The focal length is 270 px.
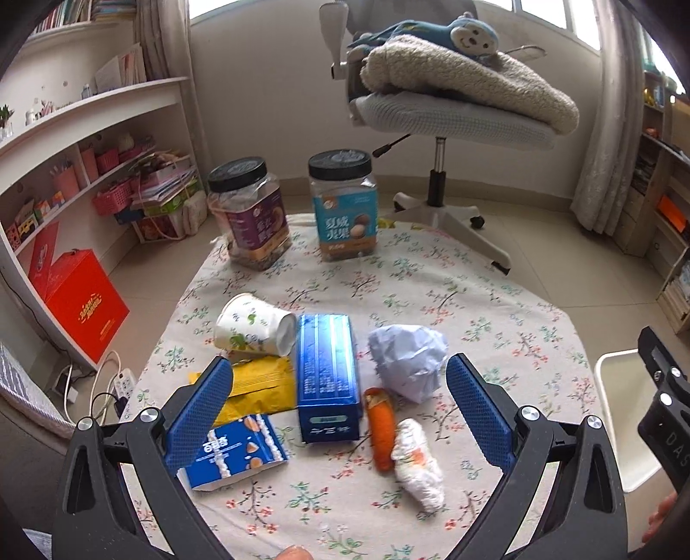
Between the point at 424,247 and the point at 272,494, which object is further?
the point at 424,247

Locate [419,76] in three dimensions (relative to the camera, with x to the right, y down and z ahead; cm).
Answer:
(14.7, -38.3, 35.9)

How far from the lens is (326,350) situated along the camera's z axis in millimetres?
264

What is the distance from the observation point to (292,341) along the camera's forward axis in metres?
0.30

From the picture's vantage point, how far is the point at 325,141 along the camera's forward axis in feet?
3.67

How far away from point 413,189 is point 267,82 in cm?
88.7

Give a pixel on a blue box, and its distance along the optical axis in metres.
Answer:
[328,375], 0.244 metres

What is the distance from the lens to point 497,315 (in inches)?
12.78

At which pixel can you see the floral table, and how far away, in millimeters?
(496,310), 331 millimeters

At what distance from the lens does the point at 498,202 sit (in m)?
1.18

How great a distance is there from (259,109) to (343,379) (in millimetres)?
1247

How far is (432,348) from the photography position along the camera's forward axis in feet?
0.74

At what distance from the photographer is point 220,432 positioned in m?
0.22

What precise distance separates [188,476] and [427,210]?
0.84 metres

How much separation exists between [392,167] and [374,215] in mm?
947

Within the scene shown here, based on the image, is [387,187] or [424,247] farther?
[387,187]

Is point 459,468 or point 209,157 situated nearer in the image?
point 459,468

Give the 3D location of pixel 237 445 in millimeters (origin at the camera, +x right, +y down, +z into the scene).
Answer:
(-97, 153, 207)

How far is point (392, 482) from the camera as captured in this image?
192 mm
